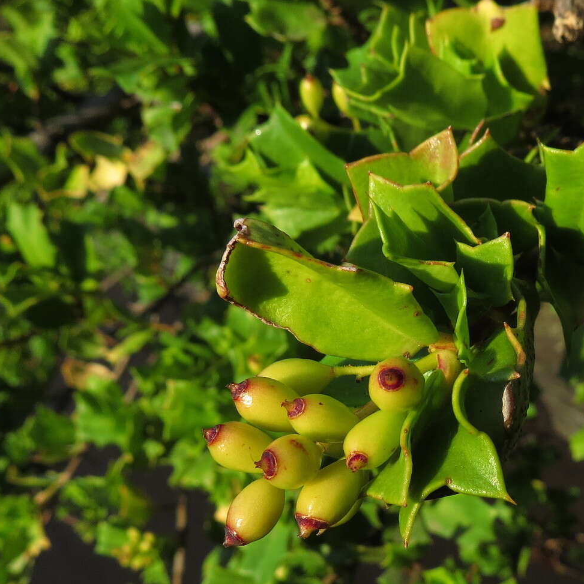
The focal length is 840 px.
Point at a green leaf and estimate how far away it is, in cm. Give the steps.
Pixel: (320, 297)
Opposite edges: (224, 255), (433, 341)
Apparent size = √((433 - 224)² + (341 - 255)²) = 226 px
Actual size ≈ 2.8 cm
Depth = focal length · actual size / apparent size = 840 · 2.8 / 226 = 10.4 cm
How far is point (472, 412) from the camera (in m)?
0.100
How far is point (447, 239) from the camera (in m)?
0.111
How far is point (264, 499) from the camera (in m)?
0.094
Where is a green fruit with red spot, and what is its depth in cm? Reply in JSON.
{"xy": [329, 497], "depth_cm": 9.3}
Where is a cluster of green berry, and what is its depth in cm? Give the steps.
Pixel: (310, 442)
Opposite edges: (227, 511), (416, 366)
Apparent size = √((416 - 227)² + (511 - 366)²) = 238 px
Actual size ≈ 2.7 cm
Depth = focal length · actual size / apparent size = 840 · 2.7 / 238 = 9.5 cm
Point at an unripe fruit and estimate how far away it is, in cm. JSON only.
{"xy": [299, 374], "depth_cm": 10.1}
